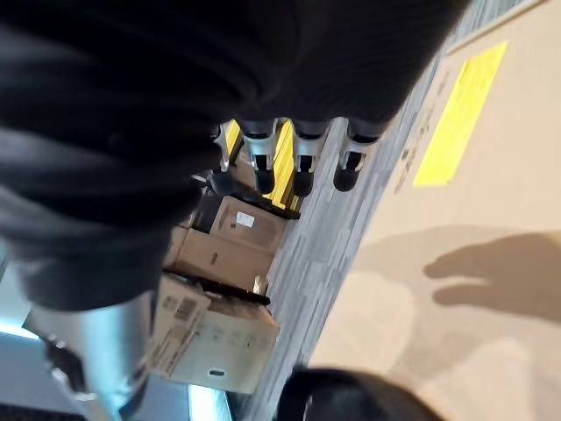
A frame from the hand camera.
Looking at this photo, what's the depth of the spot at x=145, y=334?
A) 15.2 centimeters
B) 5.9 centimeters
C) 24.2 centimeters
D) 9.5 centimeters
D)
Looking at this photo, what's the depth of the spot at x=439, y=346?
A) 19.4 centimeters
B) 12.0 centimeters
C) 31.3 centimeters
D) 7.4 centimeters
A)
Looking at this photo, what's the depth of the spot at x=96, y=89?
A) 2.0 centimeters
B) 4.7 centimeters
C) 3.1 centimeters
B)
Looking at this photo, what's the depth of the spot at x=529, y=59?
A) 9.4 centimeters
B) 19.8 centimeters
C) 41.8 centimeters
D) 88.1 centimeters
B)
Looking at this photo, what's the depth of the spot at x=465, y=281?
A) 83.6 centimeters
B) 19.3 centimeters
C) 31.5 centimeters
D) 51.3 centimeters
B)
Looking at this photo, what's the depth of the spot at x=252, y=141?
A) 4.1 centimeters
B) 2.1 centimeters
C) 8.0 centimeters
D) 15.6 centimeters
D)
